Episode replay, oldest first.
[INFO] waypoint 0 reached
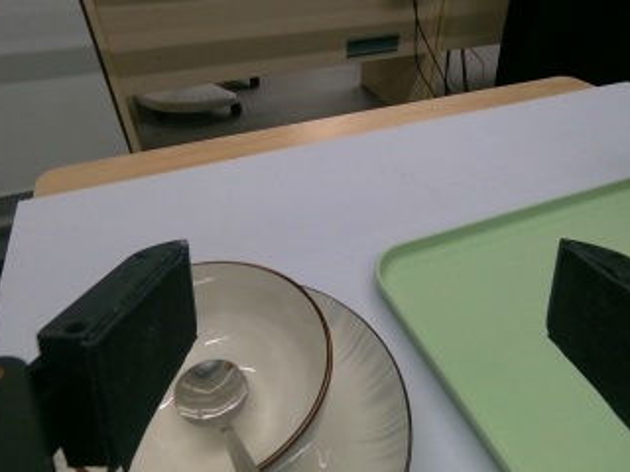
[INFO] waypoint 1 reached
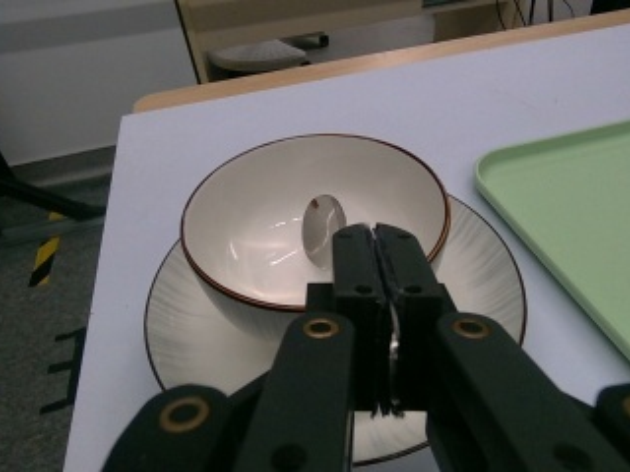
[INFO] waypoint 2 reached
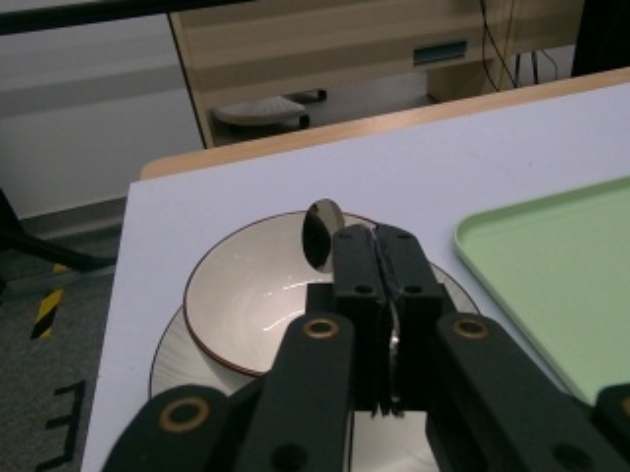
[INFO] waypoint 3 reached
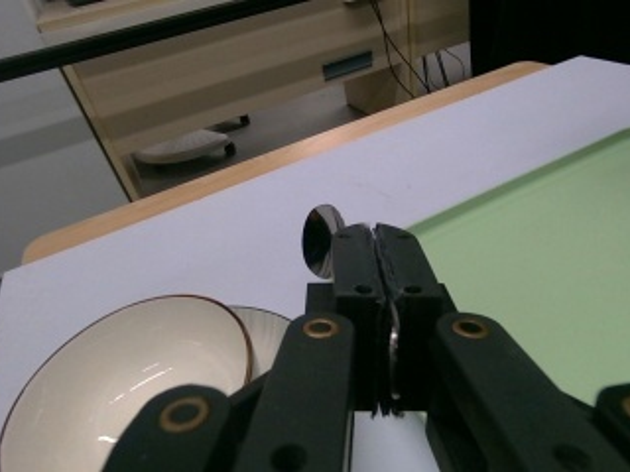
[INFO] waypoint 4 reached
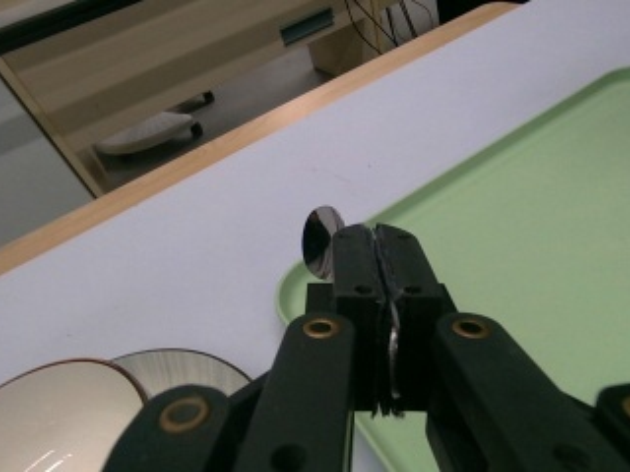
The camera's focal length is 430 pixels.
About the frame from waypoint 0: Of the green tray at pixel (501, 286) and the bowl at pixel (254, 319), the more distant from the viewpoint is the green tray.
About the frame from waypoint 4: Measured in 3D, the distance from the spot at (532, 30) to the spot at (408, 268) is 51.7 centimeters.
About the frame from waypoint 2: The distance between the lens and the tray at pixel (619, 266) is 29.0 centimeters.
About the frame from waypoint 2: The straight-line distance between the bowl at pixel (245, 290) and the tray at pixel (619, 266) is 25.6 centimeters.
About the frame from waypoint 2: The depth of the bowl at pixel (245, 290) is 24.3 centimeters.
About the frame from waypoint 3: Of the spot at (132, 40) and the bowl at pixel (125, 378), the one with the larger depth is the spot at (132, 40).
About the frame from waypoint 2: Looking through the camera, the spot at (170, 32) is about 126.5 centimeters away.
